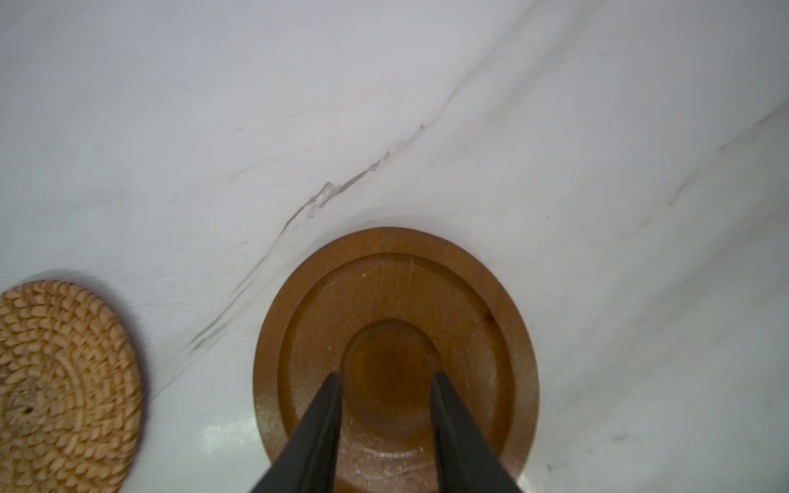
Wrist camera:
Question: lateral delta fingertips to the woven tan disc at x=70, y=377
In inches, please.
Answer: 5.4 in left.

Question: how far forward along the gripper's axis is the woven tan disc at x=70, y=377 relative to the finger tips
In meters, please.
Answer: 0.018 m.

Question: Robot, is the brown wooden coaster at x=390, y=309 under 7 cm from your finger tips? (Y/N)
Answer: Y.

